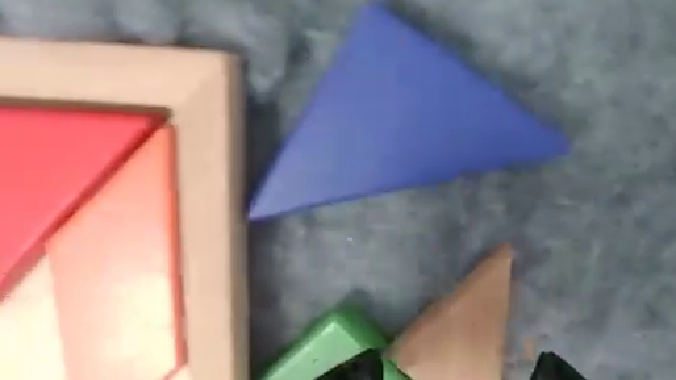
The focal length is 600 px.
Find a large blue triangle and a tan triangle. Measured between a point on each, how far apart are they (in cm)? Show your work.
Large blue triangle: pixel (399, 117), depth ≈ 11.4 cm
Tan triangle: pixel (449, 350), depth ≈ 13.2 cm
Offset in the image plane ≈ 4.8 cm
Depth offset = 13.2 - 11.4 = 1.8 cm
Straight-line distance = √(offset in the image plane² + depth offset²) = √(4.8² + 1.8²) = 5.1 cm
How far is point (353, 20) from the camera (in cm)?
11.4
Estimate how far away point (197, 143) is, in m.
0.117
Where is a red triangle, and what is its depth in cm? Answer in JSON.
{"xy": [57, 153], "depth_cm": 11.6}
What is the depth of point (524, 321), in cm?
13.7
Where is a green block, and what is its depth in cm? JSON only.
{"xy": [343, 333], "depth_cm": 13.1}
